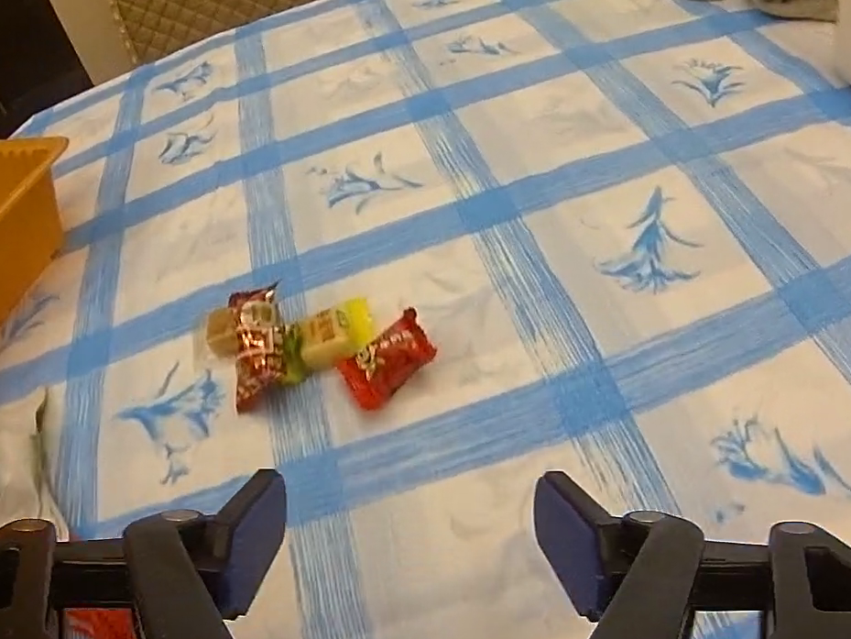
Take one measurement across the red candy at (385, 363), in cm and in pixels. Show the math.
Physical size ~ 3.8 cm
Endpoints: (350, 392), (424, 333)
Apparent size = sqrt((424 - 350)**2 + (392 - 333)**2) = 95 px
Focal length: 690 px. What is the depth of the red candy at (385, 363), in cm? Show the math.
Depth = focal length * physical size / apparent size = 690 * 3.8 / 95 = 27.6 cm
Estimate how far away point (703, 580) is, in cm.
8.0
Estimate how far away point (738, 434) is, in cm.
22.8
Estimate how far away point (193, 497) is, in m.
0.266
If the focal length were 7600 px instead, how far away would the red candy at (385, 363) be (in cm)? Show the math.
Depth = focal length * physical size / apparent size = 7600 * 3.8 / 95 = 304.0 cm
